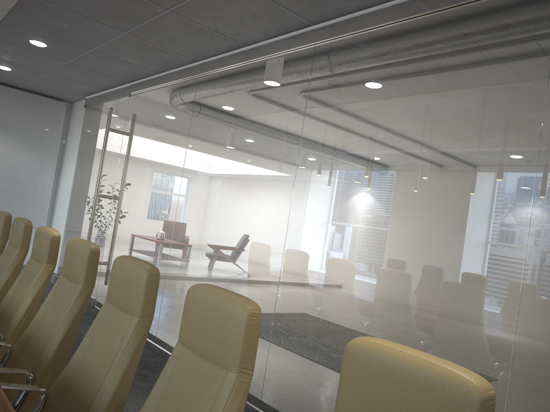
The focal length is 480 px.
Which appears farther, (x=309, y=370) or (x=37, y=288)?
(x=309, y=370)

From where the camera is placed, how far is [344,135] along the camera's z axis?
12.6ft

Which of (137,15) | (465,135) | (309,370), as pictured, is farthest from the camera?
(137,15)

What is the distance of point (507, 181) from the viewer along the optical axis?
281 centimetres

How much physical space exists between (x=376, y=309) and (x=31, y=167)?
7.92m

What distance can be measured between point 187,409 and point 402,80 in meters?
2.72

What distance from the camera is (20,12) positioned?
5.03m

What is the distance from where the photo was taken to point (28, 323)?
3.37 meters

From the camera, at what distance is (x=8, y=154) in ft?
28.8

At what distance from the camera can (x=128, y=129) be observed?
718 centimetres

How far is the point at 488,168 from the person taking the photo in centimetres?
291

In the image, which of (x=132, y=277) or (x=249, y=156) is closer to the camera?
(x=132, y=277)

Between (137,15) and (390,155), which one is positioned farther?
(137,15)

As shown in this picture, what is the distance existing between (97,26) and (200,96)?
1318 millimetres

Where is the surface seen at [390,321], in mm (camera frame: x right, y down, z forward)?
(791, 795, 3272)

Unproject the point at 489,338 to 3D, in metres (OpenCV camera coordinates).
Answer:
(1.24, 0.77, 2.76)

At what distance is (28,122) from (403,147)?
7.93 meters

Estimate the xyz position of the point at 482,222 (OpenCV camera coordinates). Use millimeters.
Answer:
(1258, 99, 2886)

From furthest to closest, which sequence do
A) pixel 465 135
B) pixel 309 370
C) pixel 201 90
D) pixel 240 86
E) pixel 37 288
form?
1. pixel 201 90
2. pixel 240 86
3. pixel 309 370
4. pixel 37 288
5. pixel 465 135

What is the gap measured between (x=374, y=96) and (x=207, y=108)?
95.9 inches

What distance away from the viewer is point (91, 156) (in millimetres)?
8219

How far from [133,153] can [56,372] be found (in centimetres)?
458

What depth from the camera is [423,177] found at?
3239 mm
